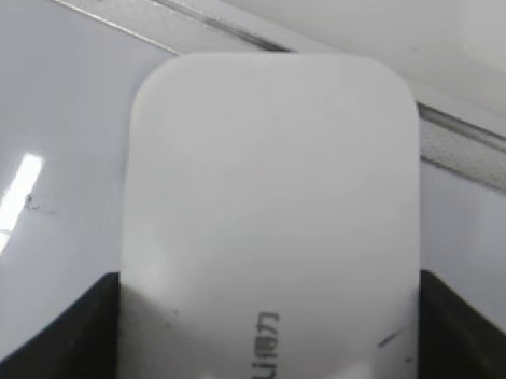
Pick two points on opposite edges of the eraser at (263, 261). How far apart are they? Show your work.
True span ≈ 6.1 cm
Endpoints: (120, 261), (419, 263)
Apparent span = √((419 - 120)² + (263 - 261)²) = 299 px
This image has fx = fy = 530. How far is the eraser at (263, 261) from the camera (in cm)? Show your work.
Distance from the camera = focal length · true span / apparent span = 530 · 6.1 / 299 = 10.8 cm
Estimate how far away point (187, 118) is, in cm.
11.0
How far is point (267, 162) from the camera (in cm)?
10.9
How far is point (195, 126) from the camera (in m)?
0.110
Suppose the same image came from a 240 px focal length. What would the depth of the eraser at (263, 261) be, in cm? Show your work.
Distance from the camera = focal length · true span / apparent span = 240 · 6.1 / 299 = 4.9 cm
